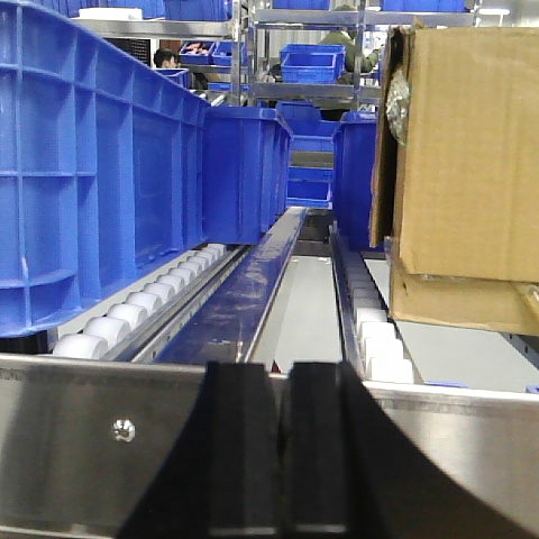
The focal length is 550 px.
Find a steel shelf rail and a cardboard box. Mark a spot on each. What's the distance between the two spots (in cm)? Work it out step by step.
Steel shelf rail: pixel (89, 439), depth ≈ 22.8 cm
Cardboard box: pixel (514, 168), depth ≈ 34.7 cm
Gap across the image ≈ 25.8 cm
Depth gap = 34.7 − 22.8 = 11.9 cm
Distance = √(gap across the image² + depth gap²) = √(25.8² + 11.9²) = 28.4 cm
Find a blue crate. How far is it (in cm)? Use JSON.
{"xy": [44, 168], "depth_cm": 30.8}
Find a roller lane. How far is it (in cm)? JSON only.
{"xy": [147, 307], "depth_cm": 38.5}
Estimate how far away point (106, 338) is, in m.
0.333
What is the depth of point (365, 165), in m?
0.715
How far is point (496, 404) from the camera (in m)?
0.220
